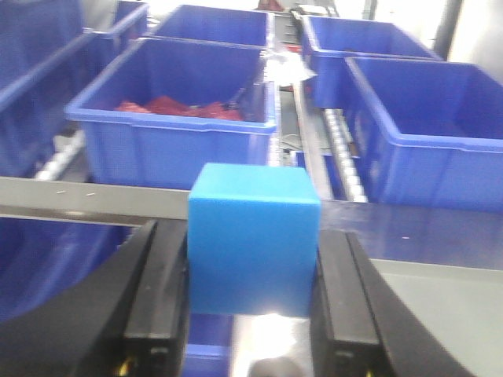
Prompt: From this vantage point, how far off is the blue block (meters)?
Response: Approx. 0.102 meters.

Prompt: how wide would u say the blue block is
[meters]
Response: Approx. 0.034 meters.

